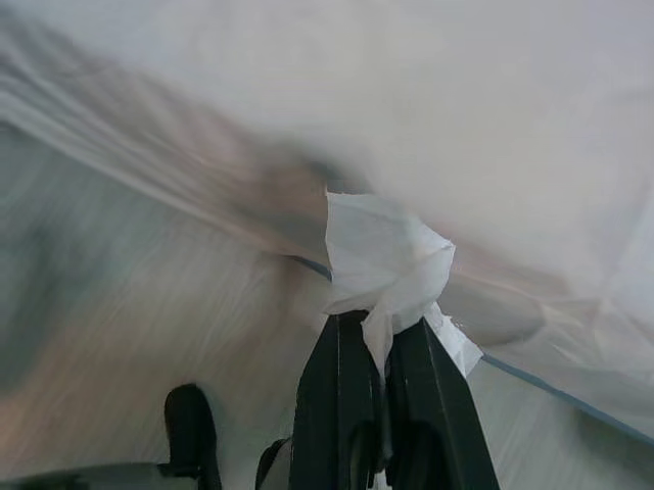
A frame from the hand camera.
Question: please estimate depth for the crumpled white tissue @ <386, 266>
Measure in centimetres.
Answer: 8.7 centimetres

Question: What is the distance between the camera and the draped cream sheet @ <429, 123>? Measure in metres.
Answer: 0.207 metres

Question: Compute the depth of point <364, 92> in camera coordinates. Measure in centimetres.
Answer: 20.9 centimetres

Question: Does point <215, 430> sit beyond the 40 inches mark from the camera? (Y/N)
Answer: N

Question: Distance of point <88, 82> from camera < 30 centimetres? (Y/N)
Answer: Y

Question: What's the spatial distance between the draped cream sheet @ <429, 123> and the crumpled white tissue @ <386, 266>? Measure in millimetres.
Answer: 142 millimetres

